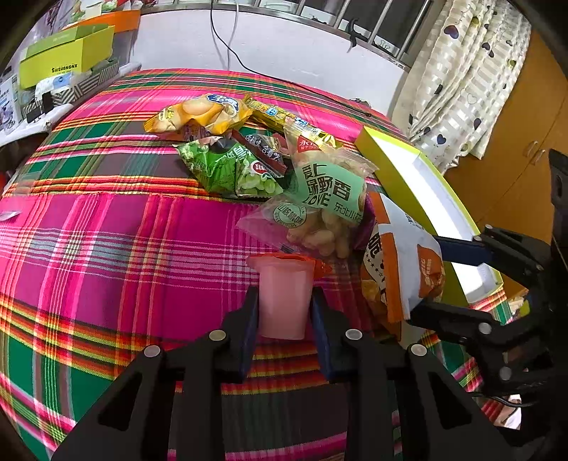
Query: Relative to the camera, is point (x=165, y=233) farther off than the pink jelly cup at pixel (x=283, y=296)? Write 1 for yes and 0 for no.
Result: 1
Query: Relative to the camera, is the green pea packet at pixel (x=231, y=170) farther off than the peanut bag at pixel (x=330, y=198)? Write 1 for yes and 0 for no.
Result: 1
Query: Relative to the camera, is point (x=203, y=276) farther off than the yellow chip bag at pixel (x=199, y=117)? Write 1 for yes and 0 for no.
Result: 0
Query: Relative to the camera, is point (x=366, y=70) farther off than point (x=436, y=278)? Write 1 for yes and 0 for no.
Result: 1
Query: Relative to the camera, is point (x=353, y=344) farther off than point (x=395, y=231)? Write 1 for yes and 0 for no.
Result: 0
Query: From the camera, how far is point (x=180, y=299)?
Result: About 115 millimeters
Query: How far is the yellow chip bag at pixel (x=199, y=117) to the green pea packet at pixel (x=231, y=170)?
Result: About 66 millimeters
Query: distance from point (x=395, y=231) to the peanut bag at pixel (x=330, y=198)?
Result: About 43 millimeters
